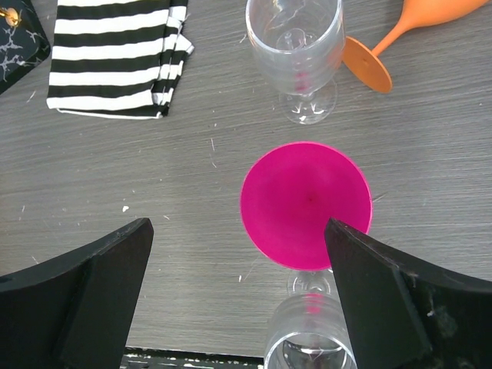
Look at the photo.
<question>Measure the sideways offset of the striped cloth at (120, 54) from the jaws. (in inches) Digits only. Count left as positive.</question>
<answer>+6.5</answer>
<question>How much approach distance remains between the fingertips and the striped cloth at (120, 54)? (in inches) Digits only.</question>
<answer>12.7</answer>
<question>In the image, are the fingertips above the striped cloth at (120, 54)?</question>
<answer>no</answer>
